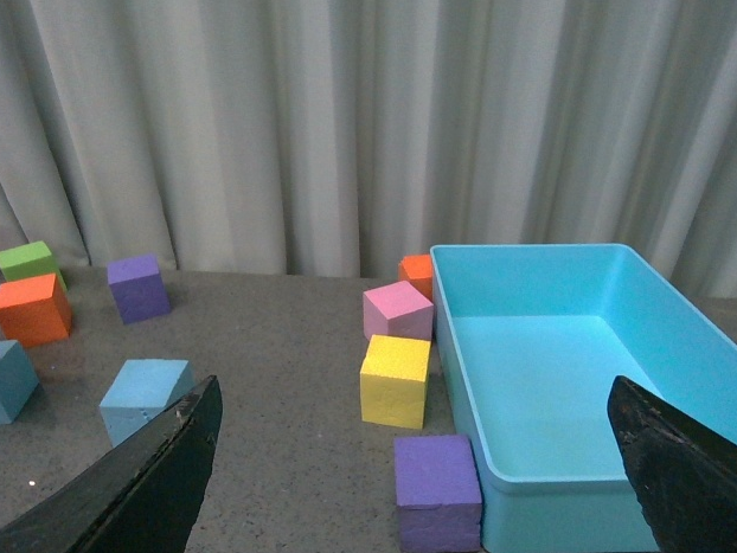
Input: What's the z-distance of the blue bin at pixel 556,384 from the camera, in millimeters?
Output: 502 millimeters
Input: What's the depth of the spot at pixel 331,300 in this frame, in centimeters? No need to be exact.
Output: 65 centimeters
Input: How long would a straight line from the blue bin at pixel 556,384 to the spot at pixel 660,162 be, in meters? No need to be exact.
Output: 0.36 meters
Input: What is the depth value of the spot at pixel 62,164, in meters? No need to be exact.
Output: 0.66 meters
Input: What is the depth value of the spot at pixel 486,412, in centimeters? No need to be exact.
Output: 47 centimeters
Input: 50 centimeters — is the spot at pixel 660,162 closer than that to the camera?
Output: No
